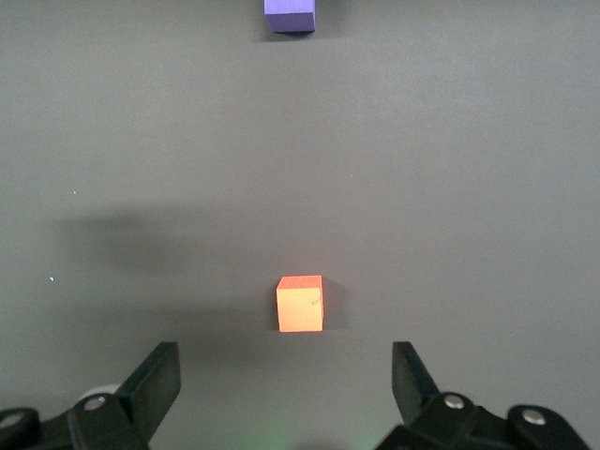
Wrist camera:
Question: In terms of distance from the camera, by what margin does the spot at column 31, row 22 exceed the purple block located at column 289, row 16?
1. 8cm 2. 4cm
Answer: 1

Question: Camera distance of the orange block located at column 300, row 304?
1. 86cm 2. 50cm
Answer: 2

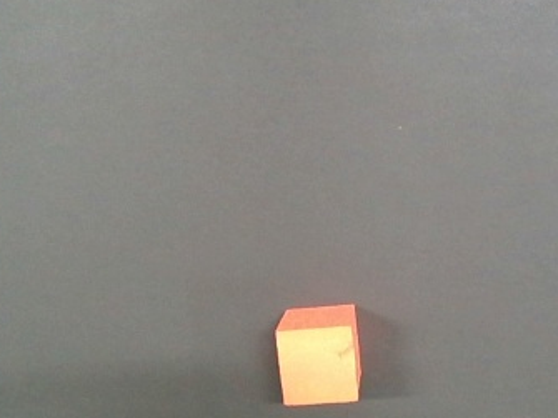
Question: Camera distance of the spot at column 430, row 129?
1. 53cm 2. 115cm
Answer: 1

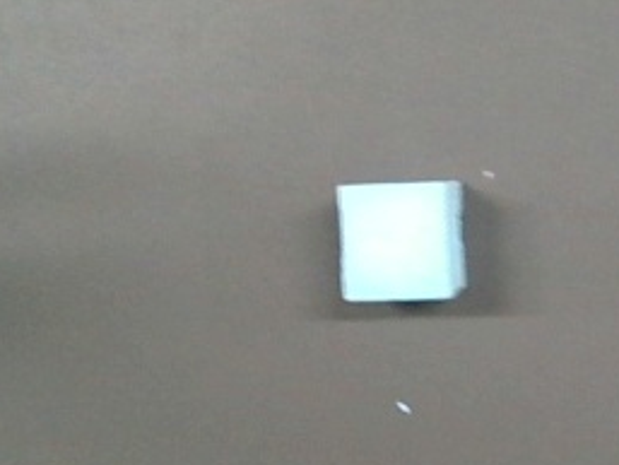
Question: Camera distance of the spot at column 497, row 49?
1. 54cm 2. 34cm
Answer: 1

